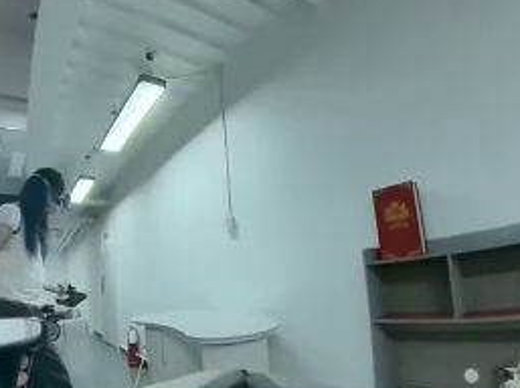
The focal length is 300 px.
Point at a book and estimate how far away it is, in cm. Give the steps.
Position in the image: (397, 219)
Edge pixels: (393, 183), (404, 258)
Size in the image = sqrt((404 - 393)**2 + (258 - 183)**2) = 76 px
Actual size ~ 27.0 cm
Distance from the camera = focal length * actual size / size in the image = 300 * 27.0 / 76 = 106.6 cm
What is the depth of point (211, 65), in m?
2.161
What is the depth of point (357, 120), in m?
1.267
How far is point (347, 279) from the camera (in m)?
1.253
